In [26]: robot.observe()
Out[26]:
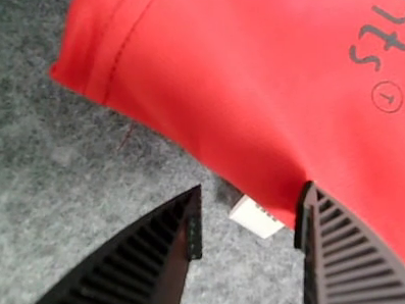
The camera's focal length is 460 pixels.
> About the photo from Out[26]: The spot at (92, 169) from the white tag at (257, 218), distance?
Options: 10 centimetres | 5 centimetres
5 centimetres
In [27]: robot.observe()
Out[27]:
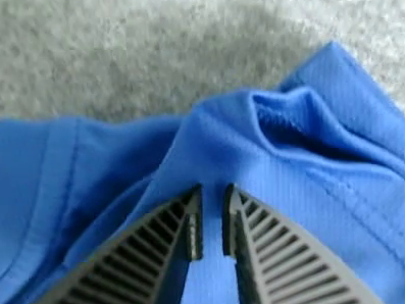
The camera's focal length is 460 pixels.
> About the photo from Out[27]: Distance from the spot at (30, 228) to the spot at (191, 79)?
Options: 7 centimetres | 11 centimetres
7 centimetres
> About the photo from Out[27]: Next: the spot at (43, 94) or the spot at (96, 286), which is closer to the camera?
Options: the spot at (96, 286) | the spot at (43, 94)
the spot at (96, 286)
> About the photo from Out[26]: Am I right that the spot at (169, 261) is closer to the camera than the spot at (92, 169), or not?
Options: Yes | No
Yes
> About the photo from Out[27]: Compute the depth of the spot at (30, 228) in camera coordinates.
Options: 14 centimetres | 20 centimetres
14 centimetres
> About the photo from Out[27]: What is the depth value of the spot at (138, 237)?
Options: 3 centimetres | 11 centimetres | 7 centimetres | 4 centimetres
11 centimetres
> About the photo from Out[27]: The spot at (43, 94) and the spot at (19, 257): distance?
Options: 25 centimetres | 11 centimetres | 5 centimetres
5 centimetres
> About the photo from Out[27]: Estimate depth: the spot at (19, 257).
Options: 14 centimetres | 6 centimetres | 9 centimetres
14 centimetres
